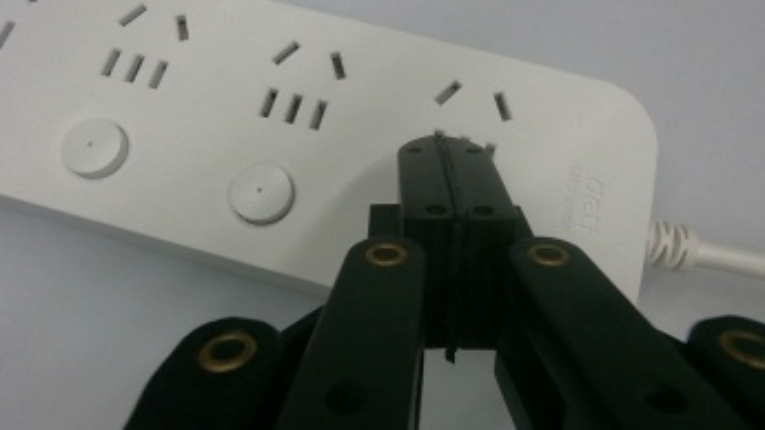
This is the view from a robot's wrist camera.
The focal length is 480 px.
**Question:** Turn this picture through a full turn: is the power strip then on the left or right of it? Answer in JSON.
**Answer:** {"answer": "left"}

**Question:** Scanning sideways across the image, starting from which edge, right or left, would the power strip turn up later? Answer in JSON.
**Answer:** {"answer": "right"}

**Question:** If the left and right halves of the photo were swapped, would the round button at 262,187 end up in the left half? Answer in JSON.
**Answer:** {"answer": "no"}

